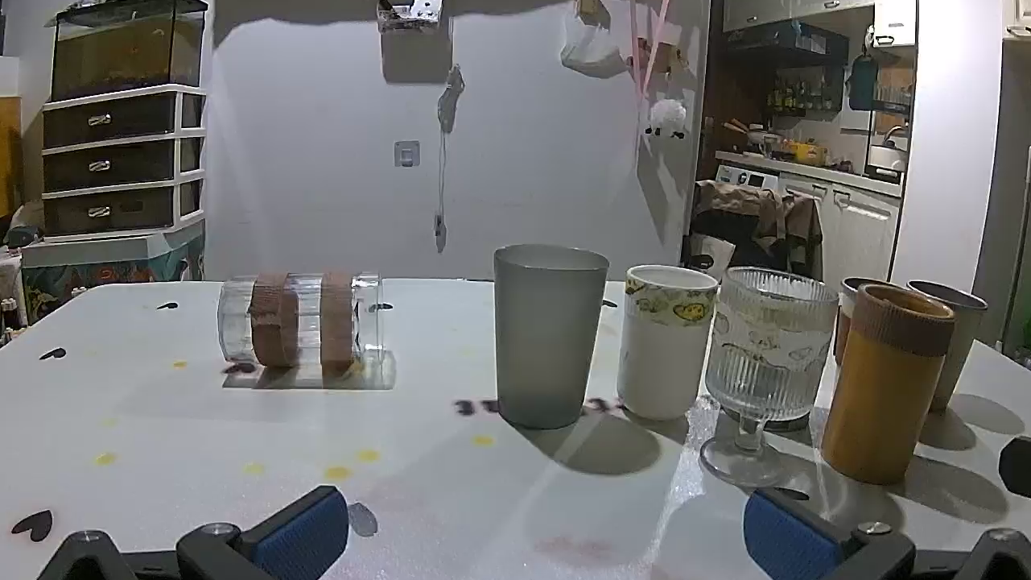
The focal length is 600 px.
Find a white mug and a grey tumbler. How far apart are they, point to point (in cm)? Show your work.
White mug: at (670, 304), depth ≈ 38.5 cm
Grey tumbler: at (549, 289), depth ≈ 36.5 cm
Offset across the image ≈ 7.9 cm
Depth offset = 38.5 - 36.5 = 2.0 cm
Distance = √(offset across the image² + depth offset²) = √(7.9² + 2.0²) = 8.1 cm
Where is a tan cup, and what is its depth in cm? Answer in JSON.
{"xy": [898, 340], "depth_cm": 32.0}
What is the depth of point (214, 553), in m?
0.081
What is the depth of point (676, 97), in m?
1.279
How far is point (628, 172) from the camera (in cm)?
133.9
